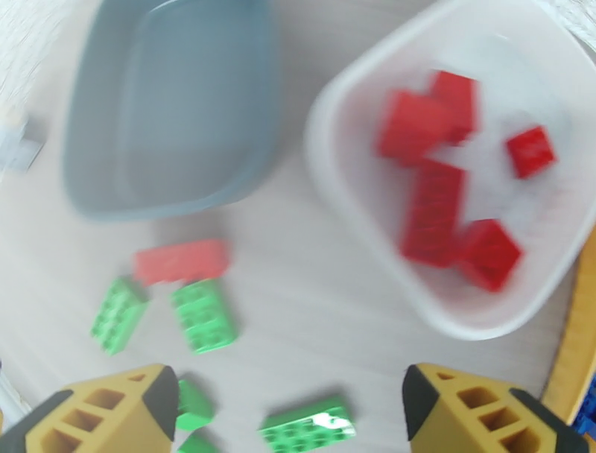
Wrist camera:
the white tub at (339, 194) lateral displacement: 1.7 centimetres right.
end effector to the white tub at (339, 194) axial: 7.6 centimetres.
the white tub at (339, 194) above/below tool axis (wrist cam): 3.4 centimetres up.
